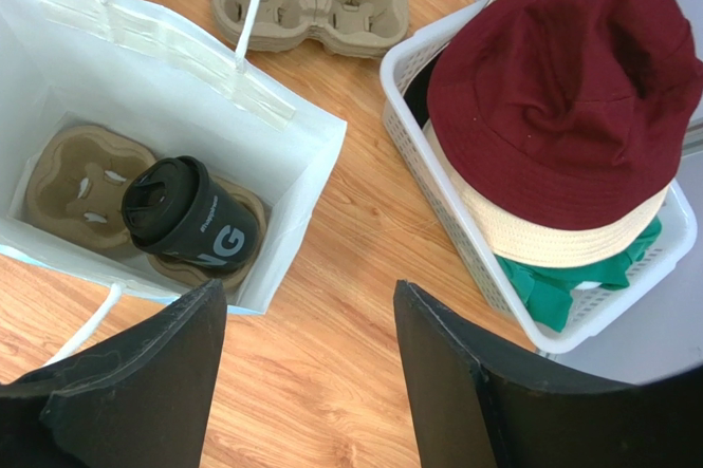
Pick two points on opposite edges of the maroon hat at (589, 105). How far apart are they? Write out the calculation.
Real span: about 22.4 cm
Edge pixels: (440, 57), (683, 136)
Span in the image = sqrt((683 - 440)^2 + (136 - 57)^2) = 256 px
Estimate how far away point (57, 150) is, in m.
0.417
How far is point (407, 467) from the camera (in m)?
0.497
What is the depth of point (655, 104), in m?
0.383
